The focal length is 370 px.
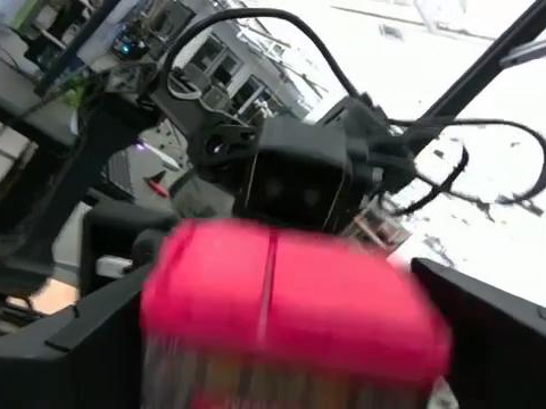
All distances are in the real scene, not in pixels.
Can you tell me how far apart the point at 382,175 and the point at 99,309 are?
20.9 cm

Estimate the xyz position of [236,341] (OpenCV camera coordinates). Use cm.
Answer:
(-0.8, 2.9, 7.8)

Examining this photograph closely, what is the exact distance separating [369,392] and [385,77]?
382.2 centimetres

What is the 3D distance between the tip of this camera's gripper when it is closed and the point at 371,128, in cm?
16.9

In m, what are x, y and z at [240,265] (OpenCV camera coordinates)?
(-0.008, 0.015, 0.091)

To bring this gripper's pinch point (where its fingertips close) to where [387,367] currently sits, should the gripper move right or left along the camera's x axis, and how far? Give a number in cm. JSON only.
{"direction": "right", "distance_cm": 1.7}

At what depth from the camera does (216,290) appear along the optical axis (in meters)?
0.081

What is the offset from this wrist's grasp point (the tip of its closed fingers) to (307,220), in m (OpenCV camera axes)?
(0.011, -0.012, 0.084)

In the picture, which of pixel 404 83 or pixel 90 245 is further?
pixel 404 83

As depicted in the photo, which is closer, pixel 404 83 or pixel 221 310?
pixel 221 310

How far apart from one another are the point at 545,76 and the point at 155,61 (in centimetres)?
320.7

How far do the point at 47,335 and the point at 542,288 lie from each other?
3.882m

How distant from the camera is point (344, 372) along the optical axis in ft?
0.257

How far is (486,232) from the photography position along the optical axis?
3354 mm

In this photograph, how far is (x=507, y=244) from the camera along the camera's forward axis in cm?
324.1

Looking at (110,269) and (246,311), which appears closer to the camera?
(246,311)

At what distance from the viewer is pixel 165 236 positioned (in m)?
0.172

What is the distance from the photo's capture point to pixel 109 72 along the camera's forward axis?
1.439 ft

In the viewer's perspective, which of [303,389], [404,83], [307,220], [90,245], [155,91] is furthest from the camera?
[404,83]

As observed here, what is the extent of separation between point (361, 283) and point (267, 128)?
11.4 cm

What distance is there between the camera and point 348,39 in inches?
149.50

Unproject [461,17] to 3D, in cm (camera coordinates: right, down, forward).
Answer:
(156.3, -155.6, 309.9)

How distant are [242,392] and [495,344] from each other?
53 mm

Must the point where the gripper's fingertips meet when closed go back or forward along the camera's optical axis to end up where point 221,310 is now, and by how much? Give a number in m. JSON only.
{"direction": "back", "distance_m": 0.031}

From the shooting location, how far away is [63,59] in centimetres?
72.0

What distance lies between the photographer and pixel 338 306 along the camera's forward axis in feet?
0.270

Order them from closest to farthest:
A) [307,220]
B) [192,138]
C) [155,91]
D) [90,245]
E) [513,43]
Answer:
[90,245]
[307,220]
[192,138]
[155,91]
[513,43]
